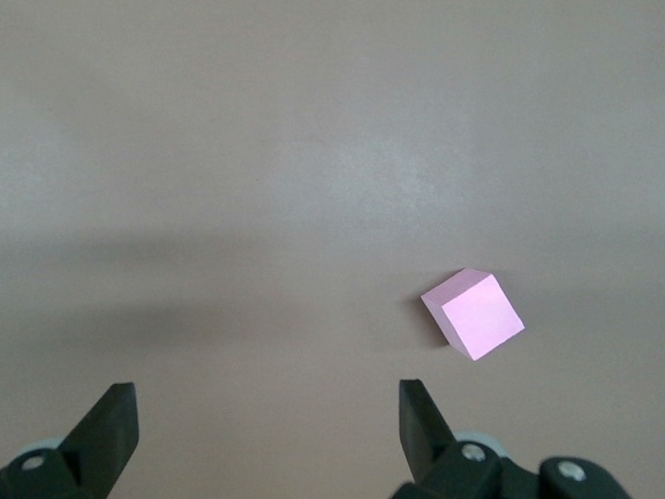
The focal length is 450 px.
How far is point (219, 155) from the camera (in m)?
0.458
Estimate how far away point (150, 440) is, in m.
0.462
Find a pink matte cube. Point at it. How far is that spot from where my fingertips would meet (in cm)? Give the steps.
Where the fingertips would meet: at (269, 386), depth ≈ 16.4 cm
Pink matte cube: at (469, 305), depth ≈ 41.9 cm
Forward = object depth - fingertip depth = 41.9 - 16.4 = 25.5 cm
Right of the fingertips ≈ 17.2 cm
Down from the fingertips ≈ 1.7 cm
Total distance = √(forward² + right² + down²) = √(25.5² + 17.2² + 1.7²) = 30.8 cm
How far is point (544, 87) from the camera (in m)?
0.478
